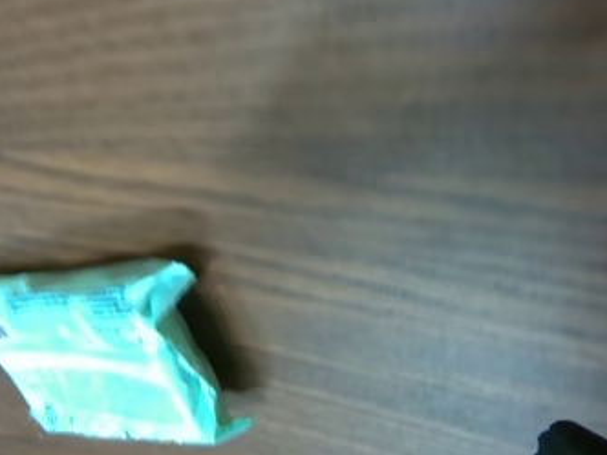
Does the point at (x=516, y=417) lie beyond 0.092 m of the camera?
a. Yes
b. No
a
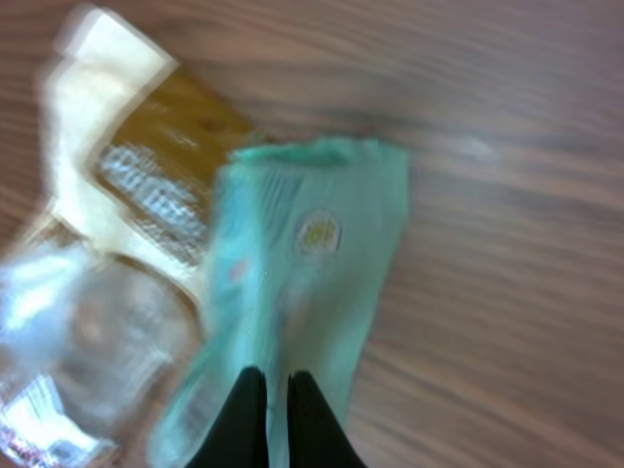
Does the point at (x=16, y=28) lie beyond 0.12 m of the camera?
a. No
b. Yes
b
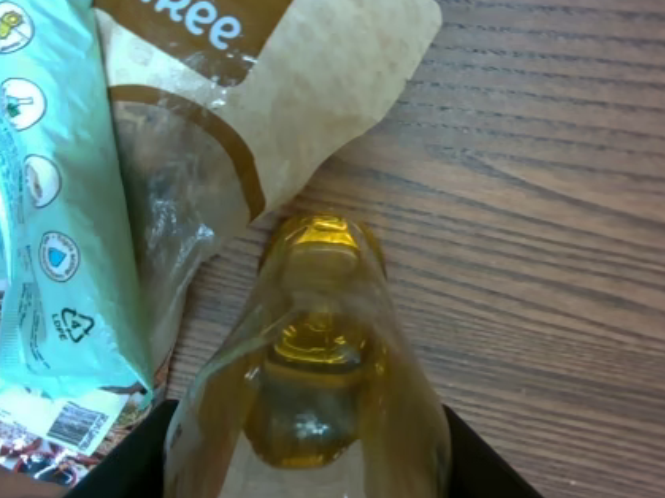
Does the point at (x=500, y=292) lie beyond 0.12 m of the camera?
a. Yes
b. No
a
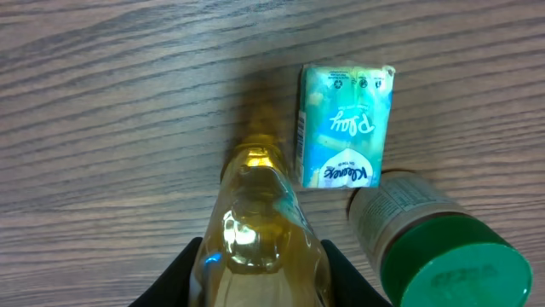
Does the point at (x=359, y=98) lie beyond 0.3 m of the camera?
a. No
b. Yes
a
